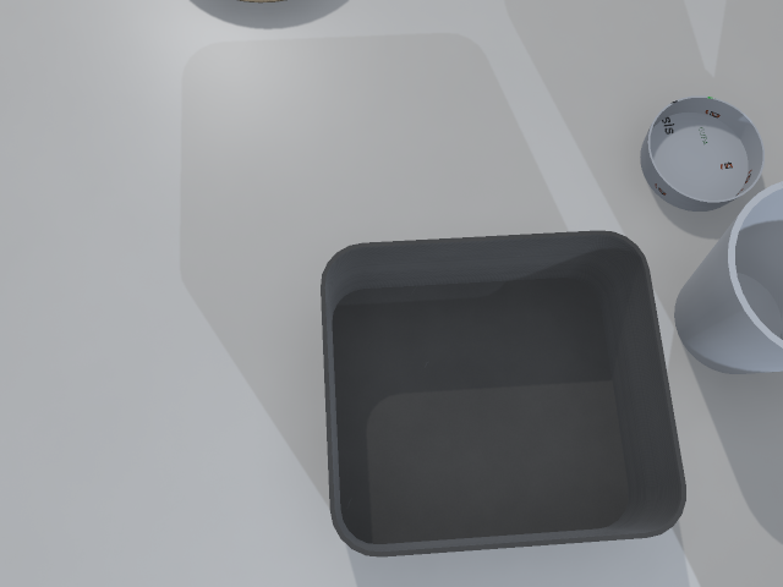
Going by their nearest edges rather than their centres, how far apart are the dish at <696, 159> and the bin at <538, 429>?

0.07 m

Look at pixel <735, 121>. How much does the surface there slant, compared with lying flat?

83 degrees

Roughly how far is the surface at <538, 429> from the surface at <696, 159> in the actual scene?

0.18 m

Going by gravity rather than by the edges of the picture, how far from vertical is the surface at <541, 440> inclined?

90 degrees

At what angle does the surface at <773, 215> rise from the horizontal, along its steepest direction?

82 degrees

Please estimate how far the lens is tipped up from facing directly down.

16 degrees

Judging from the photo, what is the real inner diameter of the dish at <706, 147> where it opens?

0.06 m

